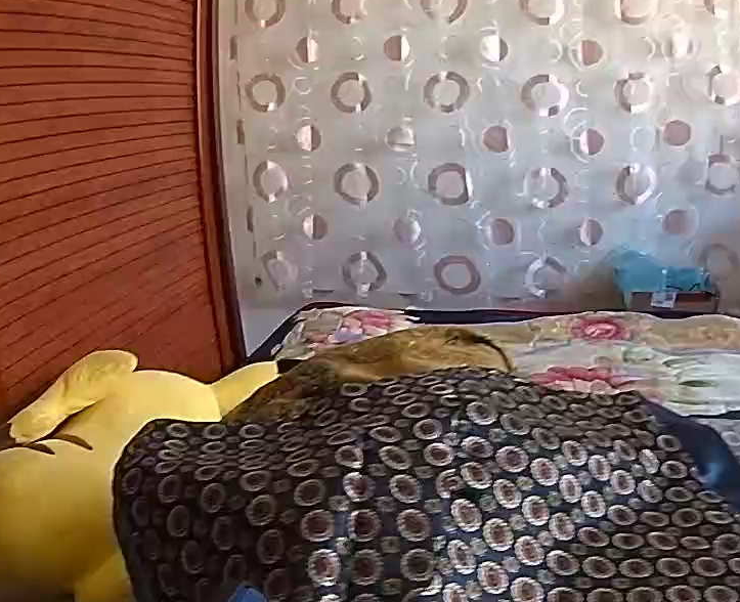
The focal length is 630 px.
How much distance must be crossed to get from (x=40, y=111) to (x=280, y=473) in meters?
0.77

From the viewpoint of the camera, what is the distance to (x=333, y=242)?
232.1cm

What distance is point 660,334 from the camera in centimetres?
136.3

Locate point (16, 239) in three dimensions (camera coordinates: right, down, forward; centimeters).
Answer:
(-48.8, -10.3, 76.8)

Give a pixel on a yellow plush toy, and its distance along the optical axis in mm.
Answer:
[45, 506], 543 mm

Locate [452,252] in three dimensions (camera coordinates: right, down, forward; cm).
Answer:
(28.8, -17.3, 223.5)

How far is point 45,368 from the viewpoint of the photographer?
32.06 inches

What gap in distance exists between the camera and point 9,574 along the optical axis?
52.7 cm

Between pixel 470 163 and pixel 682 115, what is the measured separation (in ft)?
2.47

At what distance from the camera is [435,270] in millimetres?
2265

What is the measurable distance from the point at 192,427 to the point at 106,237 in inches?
28.04

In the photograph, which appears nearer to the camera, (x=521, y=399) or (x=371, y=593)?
(x=371, y=593)

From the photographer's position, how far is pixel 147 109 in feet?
3.57

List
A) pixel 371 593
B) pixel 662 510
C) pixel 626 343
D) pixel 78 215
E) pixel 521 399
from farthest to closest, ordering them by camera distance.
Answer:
1. pixel 626 343
2. pixel 78 215
3. pixel 521 399
4. pixel 662 510
5. pixel 371 593

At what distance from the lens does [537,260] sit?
85.73 inches

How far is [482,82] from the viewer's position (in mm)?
2063

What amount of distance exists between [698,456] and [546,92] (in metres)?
1.88

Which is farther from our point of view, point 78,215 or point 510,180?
point 510,180
